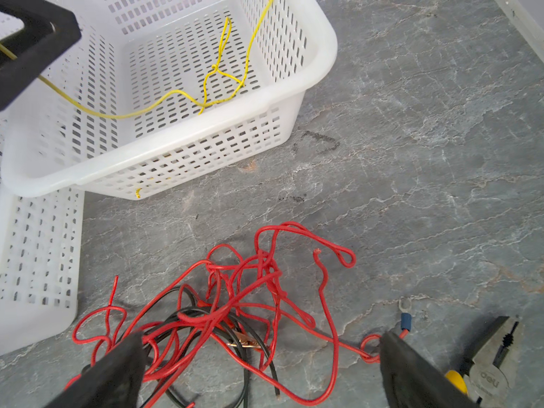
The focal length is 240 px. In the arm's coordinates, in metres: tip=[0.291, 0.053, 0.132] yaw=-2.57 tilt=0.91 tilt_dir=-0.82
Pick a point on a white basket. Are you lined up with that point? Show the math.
White basket: pixel (145, 50)
Going straight down, the gripper lands at: (291, 333)
Error right in the image ≈ -0.201 m
Error up in the image ≈ 0.368 m
Image right, in the arm's axes = (cos(yaw), sin(yaw)) = (cos(-2.57), sin(-2.57)) = (-0.841, -0.541)
Image up, in the arm's axes = (-sin(yaw), cos(yaw)) = (0.541, -0.841)
Move = error right * image right + error up * image up = -0.201 * (-0.841, -0.541) + 0.368 * (0.541, -0.841) = (0.368, -0.201) m
Target = tip + move = (0.291, 0.053) + (0.368, -0.201) = (0.659, -0.148) m
Distance to move = sqrt(0.368^2 + (-0.201)^2) = 0.419 m
Lined up (within 0.02 m)? 0.419 >= 0.02, so no
